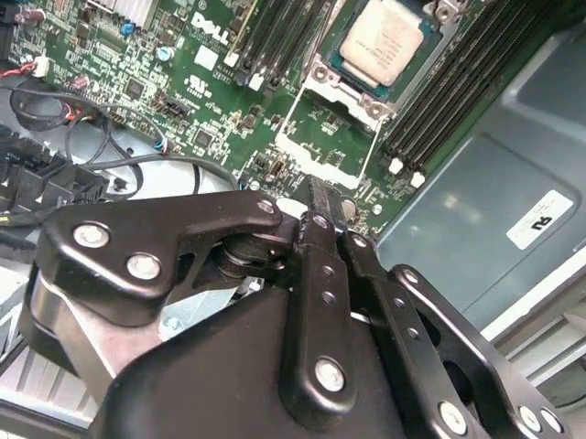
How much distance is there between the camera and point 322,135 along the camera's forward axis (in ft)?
0.897

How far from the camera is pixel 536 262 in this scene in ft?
0.539

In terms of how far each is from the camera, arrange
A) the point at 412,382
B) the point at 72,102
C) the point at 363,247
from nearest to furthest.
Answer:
the point at 412,382
the point at 363,247
the point at 72,102

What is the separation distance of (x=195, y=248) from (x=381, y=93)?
0.671ft

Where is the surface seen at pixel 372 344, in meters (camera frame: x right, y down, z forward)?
(0.019, 0.030, 0.085)

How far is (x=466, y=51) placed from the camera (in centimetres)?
24.2

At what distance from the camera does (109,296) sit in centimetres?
6.4

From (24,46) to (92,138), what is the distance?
0.073 m

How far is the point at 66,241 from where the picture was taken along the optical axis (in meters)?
0.065

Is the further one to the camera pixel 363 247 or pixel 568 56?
pixel 568 56

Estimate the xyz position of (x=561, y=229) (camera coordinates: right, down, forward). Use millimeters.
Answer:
(122, 5, 162)

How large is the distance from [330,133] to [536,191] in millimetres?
139

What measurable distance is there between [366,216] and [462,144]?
0.298ft

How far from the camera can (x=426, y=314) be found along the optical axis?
107 mm

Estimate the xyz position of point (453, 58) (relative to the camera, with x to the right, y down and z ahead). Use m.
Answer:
(0.109, -0.106, 0.241)

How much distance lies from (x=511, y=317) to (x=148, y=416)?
0.519 ft

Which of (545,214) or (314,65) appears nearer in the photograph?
(545,214)

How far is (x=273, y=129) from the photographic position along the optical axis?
0.894ft

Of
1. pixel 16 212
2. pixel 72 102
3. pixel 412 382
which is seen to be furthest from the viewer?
pixel 72 102

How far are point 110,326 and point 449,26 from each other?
0.261 m

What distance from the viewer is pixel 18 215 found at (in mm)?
216

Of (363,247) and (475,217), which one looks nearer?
(363,247)

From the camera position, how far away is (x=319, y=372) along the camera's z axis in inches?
2.41
